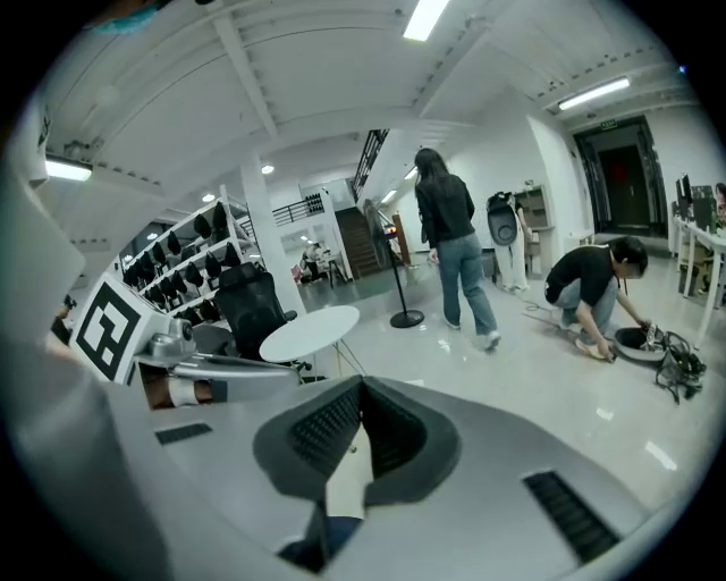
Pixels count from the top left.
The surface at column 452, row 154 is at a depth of 2.8 m.
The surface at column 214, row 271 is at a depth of 1.4 m.
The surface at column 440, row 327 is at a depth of 1.6 m.
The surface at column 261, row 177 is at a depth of 1.7 m.
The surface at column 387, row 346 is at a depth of 1.6 m.
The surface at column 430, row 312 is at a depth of 2.0 m.
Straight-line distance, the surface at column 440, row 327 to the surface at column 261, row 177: 2.8 m.
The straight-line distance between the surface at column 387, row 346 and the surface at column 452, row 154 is 4.0 m.
